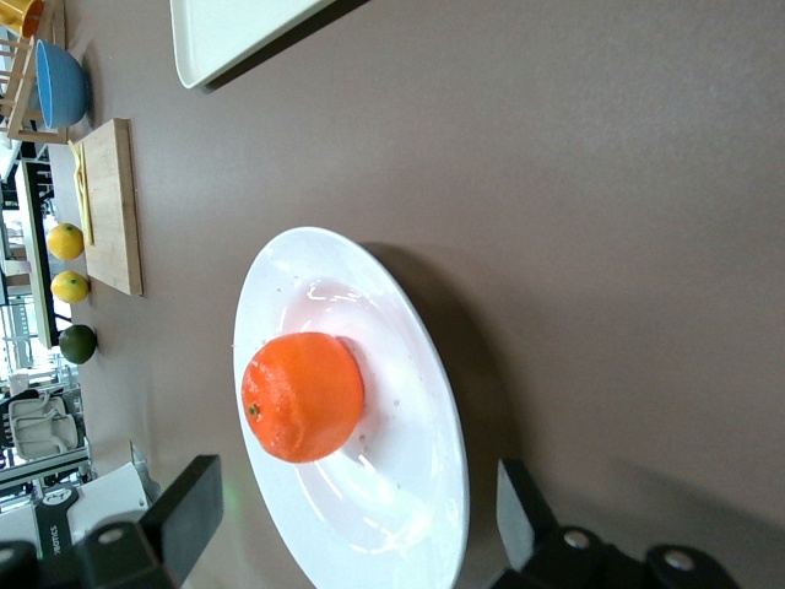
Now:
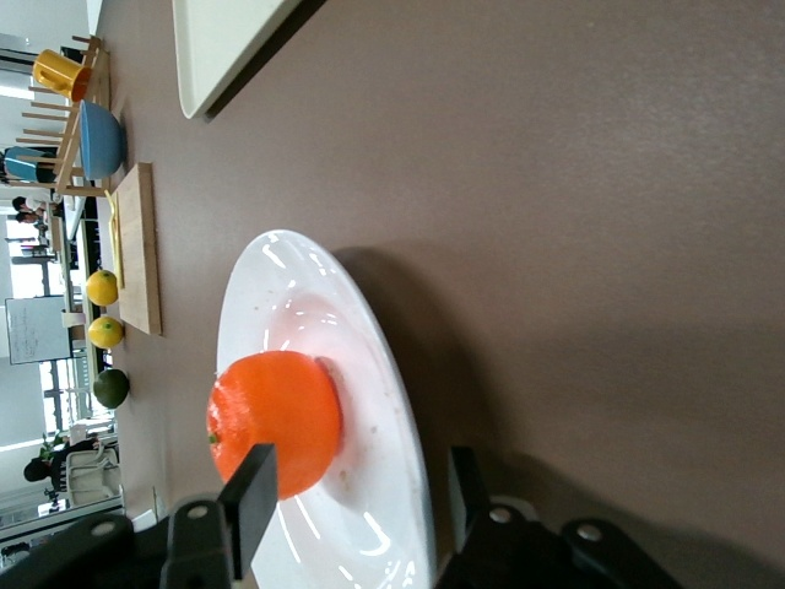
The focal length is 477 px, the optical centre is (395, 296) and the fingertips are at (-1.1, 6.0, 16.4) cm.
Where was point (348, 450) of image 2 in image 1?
[369, 418]
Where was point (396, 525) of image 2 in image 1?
[421, 485]
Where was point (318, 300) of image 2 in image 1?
[344, 287]
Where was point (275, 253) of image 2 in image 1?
[304, 245]
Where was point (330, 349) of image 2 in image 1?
[353, 330]
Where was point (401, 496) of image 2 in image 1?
[427, 463]
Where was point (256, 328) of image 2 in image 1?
[277, 307]
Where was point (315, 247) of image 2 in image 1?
[350, 244]
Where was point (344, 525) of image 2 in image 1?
[364, 484]
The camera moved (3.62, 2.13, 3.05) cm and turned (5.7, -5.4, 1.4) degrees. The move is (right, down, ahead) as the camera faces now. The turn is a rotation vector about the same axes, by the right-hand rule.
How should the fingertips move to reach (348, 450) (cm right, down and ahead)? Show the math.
In image 1: (369, 418)
Lens distortion: small
With the camera's turn undone = (369, 418) rotated by (-5.7, 5.4, -1.4) degrees = (418, 470)
Shift in x = 418 - 348 = 70 px
Pixels from centre = 418 - 395 = 23 px
Depth = (focal length * move right - pixels from centre * move ahead) / shift = (477 * 3.62 - 23 * 3.05) / 70 = (1726.74 - 70.15) / 70 = 1656.59 / 70 = 23.7 cm
Right of the camera = (x - centre x) * depth / focal length = (348 - 395) * 23.7 / 477 = -2.3 cm
Down from the camera = (y - centre y) * depth / focal length = (450 - 296) * 23.7 / 477 = 7.7 cm
Offset = (right, down, depth) - fingertips = (-2.3, 7.7, 23.7) - (-1.1, 6.0, 16.4) = (-1.2, 1.7, 7.3) cm
Between the fingers? no
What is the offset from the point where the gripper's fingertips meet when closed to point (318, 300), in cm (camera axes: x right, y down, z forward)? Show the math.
In image 1: (344, 287)
Lens distortion: small
With the camera's turn undone = (344, 287) rotated by (-5.7, 5.4, -1.4) degrees = (389, 335)
Shift in x = 389 - 318 = 71 px
Pixels from centre = 389 - 395 = -6 px
Depth = (focal length * move right - pixels from centre * move ahead) / shift = (477 * 3.62 - (-6) * 3.05) / 71 = (1726.74 - (-18.3)) / 71 = 1745.04 / 71 = 24.6 cm
Right of the camera = (x - centre x) * depth / focal length = (318 - 395) * 24.6 / 477 = -4.0 cm
Down from the camera = (y - centre y) * depth / focal length = (300 - 296) * 24.6 / 477 = 0.2 cm
Offset = (right, down, depth) - fingertips = (-4.0, 0.2, 24.6) - (-1.1, 6.0, 16.4) = (-2.9, -5.8, 8.2) cm
Between the fingers? no
